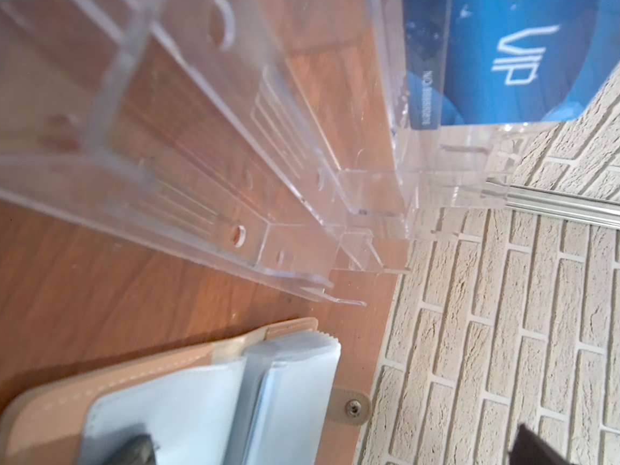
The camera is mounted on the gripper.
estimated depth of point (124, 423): 90 millimetres.
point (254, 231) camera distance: 137 millimetres.
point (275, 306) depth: 169 millimetres.
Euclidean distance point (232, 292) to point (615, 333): 741 millimetres.
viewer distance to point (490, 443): 591 millimetres.
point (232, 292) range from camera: 132 millimetres.
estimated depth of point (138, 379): 93 millimetres.
